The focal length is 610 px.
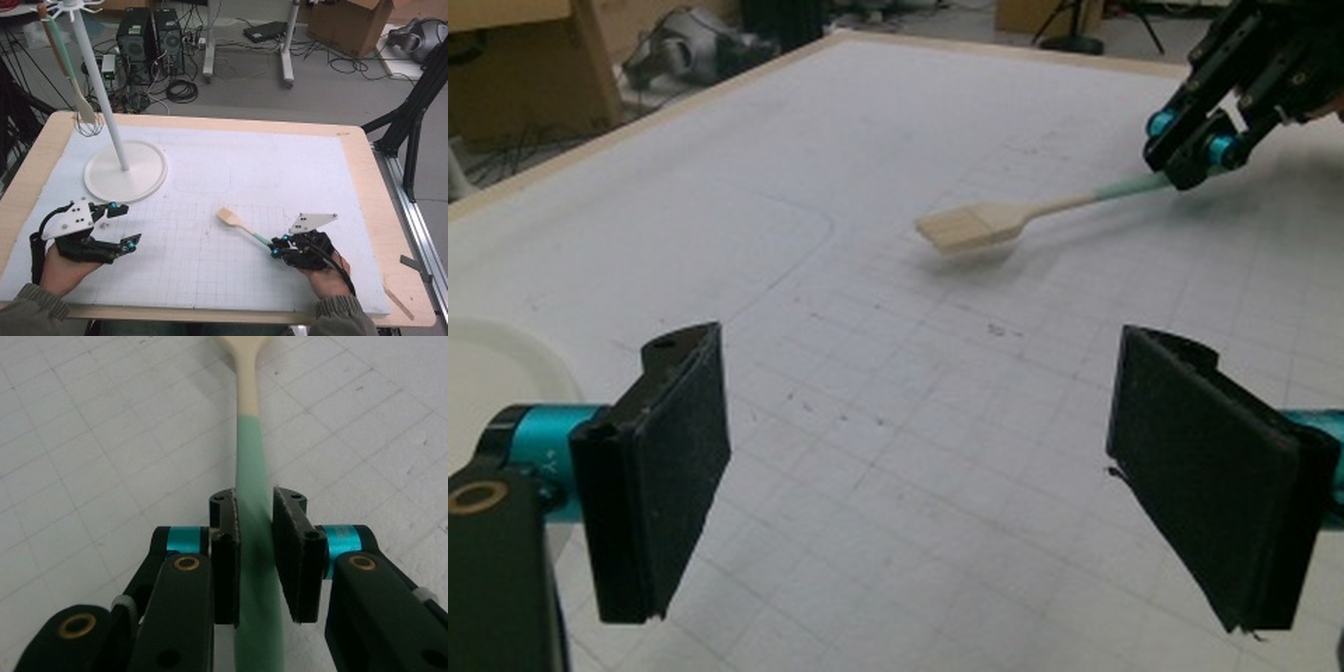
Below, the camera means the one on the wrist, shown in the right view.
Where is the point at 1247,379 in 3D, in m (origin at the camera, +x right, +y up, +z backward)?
(0.139, -0.017, -0.248)

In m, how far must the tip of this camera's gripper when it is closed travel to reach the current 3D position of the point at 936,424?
0.12

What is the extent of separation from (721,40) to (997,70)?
7.165 feet

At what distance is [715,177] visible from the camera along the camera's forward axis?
40.0 centimetres

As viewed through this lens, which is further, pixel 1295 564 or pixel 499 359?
pixel 499 359

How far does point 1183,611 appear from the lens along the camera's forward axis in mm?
177

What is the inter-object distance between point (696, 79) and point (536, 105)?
610 mm

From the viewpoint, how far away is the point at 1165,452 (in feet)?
0.30

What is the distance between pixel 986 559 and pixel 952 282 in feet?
0.49

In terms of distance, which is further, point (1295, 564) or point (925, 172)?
point (925, 172)

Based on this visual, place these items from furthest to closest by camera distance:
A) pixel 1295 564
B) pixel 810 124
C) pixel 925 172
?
1. pixel 810 124
2. pixel 925 172
3. pixel 1295 564

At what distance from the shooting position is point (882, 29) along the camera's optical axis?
10.283 ft

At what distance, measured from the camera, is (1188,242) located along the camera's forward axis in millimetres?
325

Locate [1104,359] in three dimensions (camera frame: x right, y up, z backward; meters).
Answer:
(0.086, -0.010, -0.258)

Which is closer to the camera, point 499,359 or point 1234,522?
point 1234,522

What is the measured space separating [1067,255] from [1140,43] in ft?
9.68

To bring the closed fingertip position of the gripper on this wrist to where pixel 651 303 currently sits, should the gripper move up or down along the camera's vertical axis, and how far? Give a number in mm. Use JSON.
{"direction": "up", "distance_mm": 23}

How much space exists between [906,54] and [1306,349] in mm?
477

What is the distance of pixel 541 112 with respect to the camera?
2.07 m

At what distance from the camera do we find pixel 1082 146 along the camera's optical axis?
42.1cm

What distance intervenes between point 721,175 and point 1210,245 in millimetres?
300

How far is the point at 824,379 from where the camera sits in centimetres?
25.2

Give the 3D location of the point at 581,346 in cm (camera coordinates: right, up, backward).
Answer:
(-14.5, -0.5, -27.0)

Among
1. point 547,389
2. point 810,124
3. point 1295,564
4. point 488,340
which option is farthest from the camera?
point 810,124

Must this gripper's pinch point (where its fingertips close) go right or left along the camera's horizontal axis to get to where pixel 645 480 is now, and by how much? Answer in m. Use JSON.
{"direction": "left", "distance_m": 0.033}

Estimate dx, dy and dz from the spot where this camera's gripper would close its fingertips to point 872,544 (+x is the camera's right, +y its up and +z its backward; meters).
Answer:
(-0.011, -0.059, -0.080)

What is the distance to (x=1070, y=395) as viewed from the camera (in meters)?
0.24
